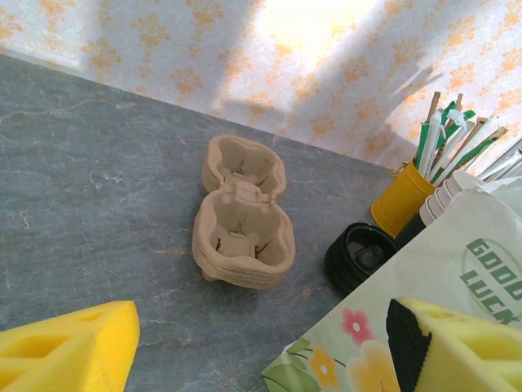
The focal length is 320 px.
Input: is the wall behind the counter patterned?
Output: yes, it is
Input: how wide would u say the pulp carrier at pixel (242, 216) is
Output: 10.3 cm
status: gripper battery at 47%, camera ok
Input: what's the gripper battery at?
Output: 47%
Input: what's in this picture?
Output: a brown pulp cup carrier sits on a grey surface near some black lids, a yellow holder full of sticks and straws, stacked cups and a flowered bag, with yellow gripper fingers at the bottom edges.
